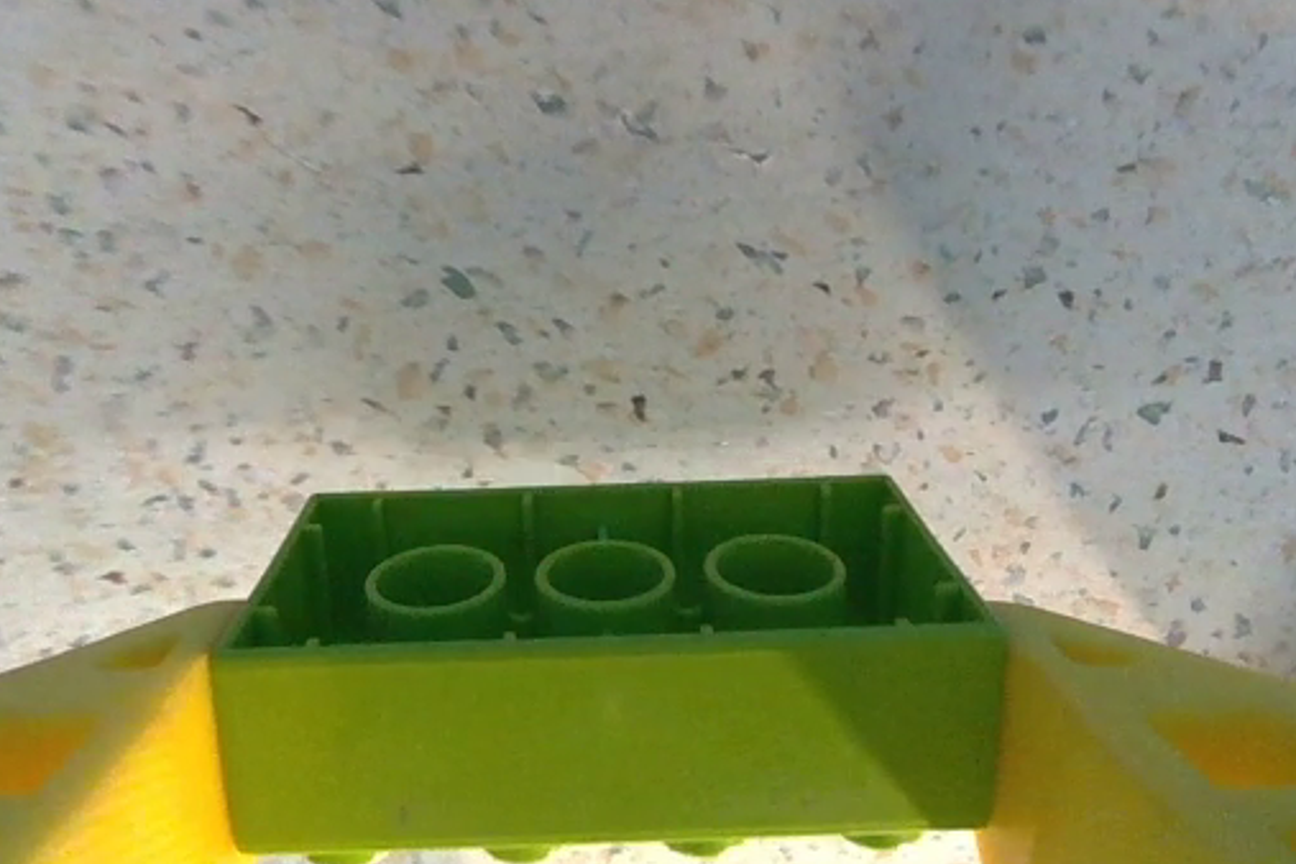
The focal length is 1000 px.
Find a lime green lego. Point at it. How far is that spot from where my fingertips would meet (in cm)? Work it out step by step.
Where the fingertips would meet: pixel (614, 660), depth ≈ 9.3 cm
Lime green lego: pixel (701, 668), depth ≈ 7.8 cm
Forward = object depth - fingertip depth = 7.8 - 9.3 = -1.5 cm
Right of the fingertips ≈ 0.7 cm
Down from the fingertips ≈ -0.5 cm
Straight-line distance = sqrt(forward^2 + right^2 + down^2) = sqrt((-1.5)^2 + 0.7^2 + (-0.5)^2) = 1.7 cm
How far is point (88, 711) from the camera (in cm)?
7.0
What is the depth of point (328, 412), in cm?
13.5
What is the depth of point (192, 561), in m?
0.14
